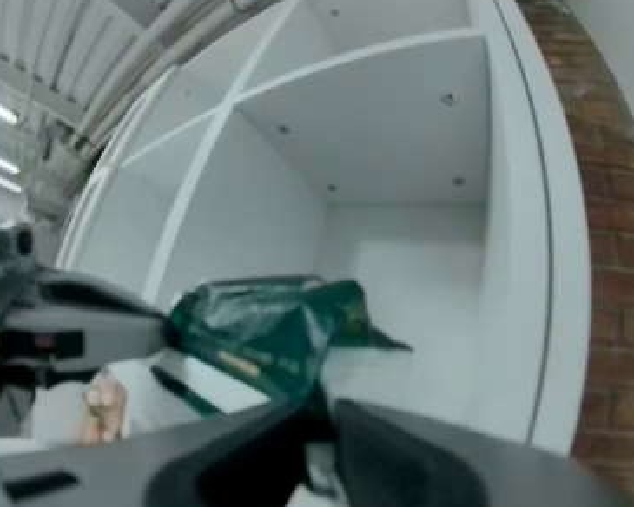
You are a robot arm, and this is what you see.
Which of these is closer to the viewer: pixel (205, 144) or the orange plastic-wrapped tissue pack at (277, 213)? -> I don't see any orange plastic-wrapped tissue pack in this image.
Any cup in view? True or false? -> false
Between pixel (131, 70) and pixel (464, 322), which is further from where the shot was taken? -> pixel (131, 70)
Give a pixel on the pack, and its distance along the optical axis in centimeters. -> (270, 327), 13.0 cm
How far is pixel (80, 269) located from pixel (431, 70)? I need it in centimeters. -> 66.7 cm
